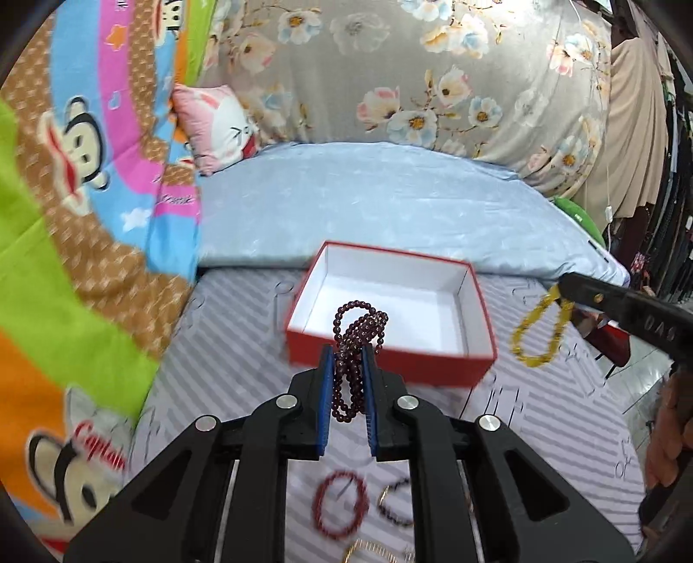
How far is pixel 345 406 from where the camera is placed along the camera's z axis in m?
0.12

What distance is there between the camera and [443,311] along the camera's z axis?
1.257ft

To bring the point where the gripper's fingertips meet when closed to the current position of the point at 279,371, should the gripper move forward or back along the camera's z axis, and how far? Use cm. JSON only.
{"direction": "forward", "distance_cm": 15.9}

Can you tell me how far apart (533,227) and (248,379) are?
80.2cm

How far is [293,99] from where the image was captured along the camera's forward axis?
0.88 metres

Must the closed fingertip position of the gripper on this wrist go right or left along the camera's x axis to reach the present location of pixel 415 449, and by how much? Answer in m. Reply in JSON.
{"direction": "right", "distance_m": 0.017}

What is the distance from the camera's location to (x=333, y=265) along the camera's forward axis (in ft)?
1.38

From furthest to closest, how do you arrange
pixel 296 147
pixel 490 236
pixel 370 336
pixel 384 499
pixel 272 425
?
pixel 296 147 → pixel 490 236 → pixel 384 499 → pixel 370 336 → pixel 272 425

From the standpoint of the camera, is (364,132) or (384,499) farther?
(364,132)

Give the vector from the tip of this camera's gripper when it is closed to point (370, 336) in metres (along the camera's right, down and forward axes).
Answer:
(0.013, -0.005, 0.011)

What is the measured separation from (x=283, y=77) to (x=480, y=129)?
87.5 cm

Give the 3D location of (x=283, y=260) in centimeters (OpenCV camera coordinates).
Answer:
(-10.1, -3.3, 42.2)

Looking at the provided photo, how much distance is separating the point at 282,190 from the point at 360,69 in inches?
25.82

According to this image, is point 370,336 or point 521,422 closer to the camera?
point 370,336

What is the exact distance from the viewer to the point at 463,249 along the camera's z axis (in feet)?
1.54

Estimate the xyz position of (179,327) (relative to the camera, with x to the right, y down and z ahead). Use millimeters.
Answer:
(-238, 66, 322)

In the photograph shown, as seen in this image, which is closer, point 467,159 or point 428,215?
point 428,215

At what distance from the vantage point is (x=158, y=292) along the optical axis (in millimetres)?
355

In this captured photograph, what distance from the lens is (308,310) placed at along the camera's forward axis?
35.1cm

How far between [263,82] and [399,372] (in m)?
1.11

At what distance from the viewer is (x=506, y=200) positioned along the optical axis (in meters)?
0.78

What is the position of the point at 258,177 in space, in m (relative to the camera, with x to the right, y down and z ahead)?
(-0.257, -0.301, 0.704)

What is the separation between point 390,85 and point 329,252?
880mm

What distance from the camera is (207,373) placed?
272mm

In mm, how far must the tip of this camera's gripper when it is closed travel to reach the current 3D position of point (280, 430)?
70

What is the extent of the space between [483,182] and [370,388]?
1077 millimetres

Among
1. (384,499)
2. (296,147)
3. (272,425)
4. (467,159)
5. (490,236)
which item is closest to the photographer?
(272,425)
